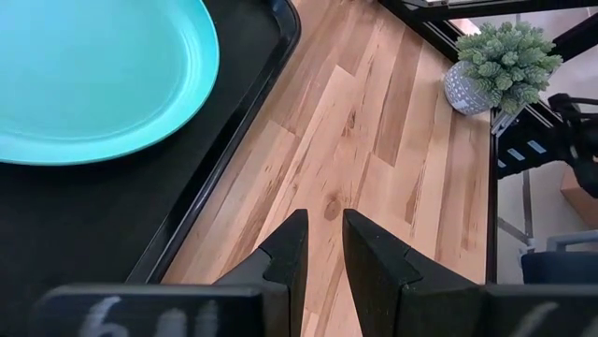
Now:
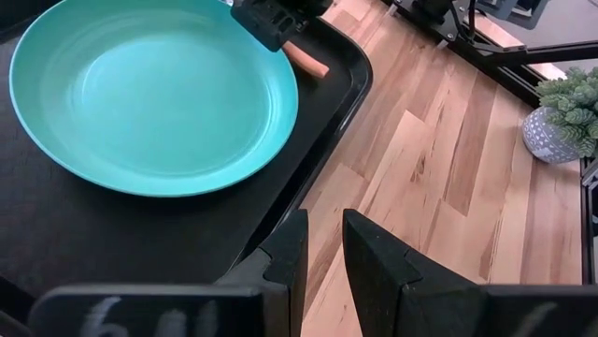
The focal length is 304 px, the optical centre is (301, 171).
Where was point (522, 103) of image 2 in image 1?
[444, 58]
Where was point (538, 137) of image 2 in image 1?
[457, 90]
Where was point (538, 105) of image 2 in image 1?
[457, 59]
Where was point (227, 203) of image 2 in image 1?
[146, 168]
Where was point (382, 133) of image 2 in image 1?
[313, 88]
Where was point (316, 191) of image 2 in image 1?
[245, 150]
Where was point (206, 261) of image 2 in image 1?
[126, 232]
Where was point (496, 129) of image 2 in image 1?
[421, 83]
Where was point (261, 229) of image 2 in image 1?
[186, 193]
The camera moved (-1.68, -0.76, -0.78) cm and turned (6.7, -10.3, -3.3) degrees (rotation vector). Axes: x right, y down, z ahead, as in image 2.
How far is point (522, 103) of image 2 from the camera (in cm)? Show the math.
Match in image 1: (444, 58)
Lens distortion: small
Corrected for the turn = (444, 58) rotated by (-6.7, 10.3, 3.3) degrees = (517, 98)
Shift in x = 517 - 522 = -5 px, too small to triangulate
Estimated depth: about 54.7 cm
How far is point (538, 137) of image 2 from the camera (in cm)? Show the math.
Match in image 1: (457, 90)
Lens distortion: small
Corrected for the turn = (457, 90) rotated by (-6.7, 10.3, 3.3) degrees = (533, 131)
Shift in y = 131 - 137 = -6 px, too small to triangulate
Estimated depth: about 46.1 cm
